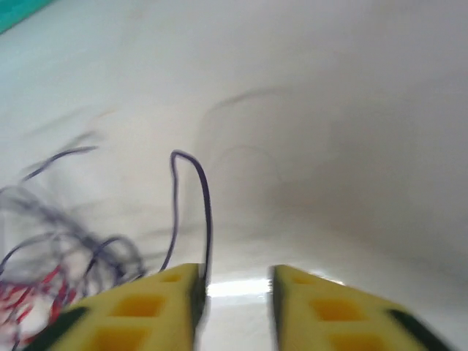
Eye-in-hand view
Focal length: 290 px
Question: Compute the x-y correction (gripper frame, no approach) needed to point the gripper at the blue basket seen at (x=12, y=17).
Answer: Left: 11.6 cm and up: 7.9 cm.

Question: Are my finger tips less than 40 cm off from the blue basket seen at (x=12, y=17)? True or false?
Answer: True.

